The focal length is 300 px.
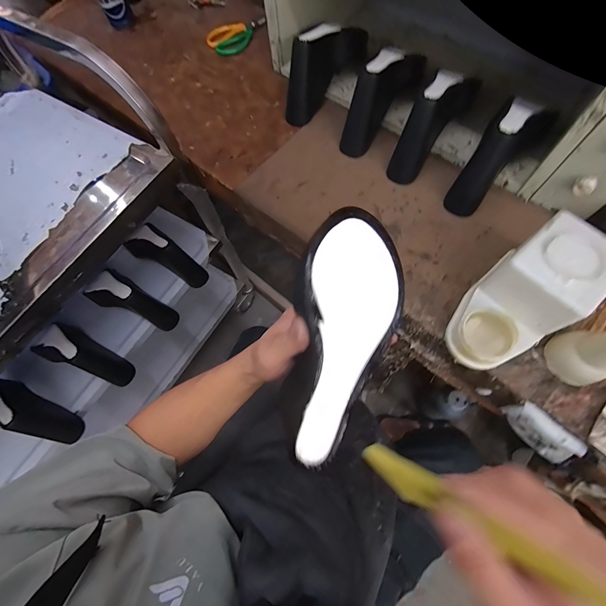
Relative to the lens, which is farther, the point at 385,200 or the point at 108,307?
the point at 108,307

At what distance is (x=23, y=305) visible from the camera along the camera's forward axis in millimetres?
468

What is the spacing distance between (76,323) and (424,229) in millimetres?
763

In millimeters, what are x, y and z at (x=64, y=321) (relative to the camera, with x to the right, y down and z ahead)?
(-536, 42, 681)

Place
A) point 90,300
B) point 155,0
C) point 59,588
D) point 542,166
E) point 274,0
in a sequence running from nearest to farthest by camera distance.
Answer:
point 59,588
point 542,166
point 274,0
point 90,300
point 155,0

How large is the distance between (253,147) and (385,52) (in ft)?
0.93

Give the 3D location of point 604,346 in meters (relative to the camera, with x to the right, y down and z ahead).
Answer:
(0.357, 0.051, 0.359)

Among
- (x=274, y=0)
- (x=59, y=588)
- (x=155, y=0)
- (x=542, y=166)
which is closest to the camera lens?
(x=59, y=588)

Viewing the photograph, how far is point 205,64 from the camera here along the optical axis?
2.330 feet

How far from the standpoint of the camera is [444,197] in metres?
0.53

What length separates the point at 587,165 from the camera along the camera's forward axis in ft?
1.40

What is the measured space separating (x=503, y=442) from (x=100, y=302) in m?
1.24

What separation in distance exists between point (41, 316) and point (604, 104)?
0.85 m

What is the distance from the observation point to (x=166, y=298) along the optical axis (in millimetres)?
766

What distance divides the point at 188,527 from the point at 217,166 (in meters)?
0.57

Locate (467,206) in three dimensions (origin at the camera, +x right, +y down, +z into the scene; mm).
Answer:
(275, -162, 506)

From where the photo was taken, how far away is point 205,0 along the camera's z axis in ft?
2.54

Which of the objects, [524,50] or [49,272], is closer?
[49,272]

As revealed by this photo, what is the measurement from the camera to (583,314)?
1.104 feet

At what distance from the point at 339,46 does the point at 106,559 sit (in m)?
0.78

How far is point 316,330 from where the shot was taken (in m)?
0.22

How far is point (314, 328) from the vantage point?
22.4cm
